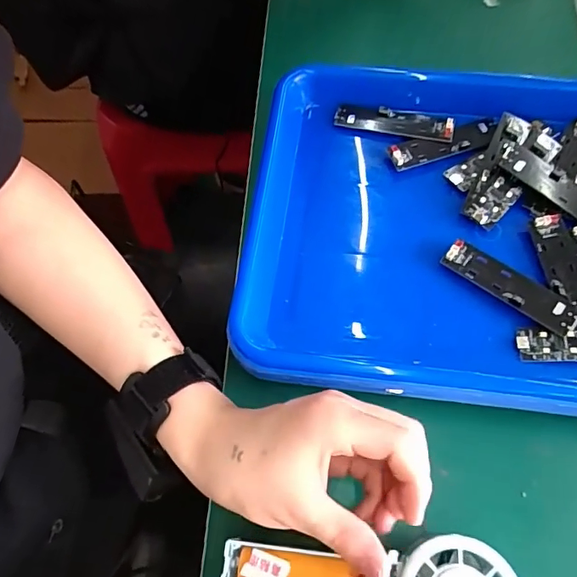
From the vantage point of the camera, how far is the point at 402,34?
60.9cm

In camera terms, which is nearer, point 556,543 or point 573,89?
point 556,543

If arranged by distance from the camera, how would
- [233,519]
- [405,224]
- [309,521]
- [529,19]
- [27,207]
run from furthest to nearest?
[529,19], [405,224], [27,207], [233,519], [309,521]

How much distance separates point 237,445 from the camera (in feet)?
0.812

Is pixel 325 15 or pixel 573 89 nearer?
pixel 573 89

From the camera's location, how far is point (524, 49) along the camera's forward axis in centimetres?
60.8

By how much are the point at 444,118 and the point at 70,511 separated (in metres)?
0.407

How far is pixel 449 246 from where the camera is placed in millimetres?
329

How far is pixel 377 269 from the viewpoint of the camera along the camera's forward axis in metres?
0.337

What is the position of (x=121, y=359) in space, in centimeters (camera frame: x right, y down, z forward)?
(-10.0, 4.3, 28.5)

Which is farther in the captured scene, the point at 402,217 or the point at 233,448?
the point at 402,217

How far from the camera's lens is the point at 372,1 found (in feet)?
1.862

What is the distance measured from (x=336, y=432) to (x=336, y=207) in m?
0.186

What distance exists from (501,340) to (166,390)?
21.3cm

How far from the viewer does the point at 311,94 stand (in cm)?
39.0

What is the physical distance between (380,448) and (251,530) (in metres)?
0.096

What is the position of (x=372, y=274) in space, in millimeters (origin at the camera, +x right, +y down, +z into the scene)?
(60, -9, 337)

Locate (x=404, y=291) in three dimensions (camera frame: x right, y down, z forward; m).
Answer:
(0.080, 0.003, 0.326)

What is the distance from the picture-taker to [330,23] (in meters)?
0.618

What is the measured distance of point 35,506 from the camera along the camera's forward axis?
12.20 inches

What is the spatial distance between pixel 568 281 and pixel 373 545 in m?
0.215

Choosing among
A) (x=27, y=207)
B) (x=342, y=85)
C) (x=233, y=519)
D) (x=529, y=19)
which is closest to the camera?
(x=233, y=519)

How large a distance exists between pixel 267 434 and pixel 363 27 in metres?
0.565
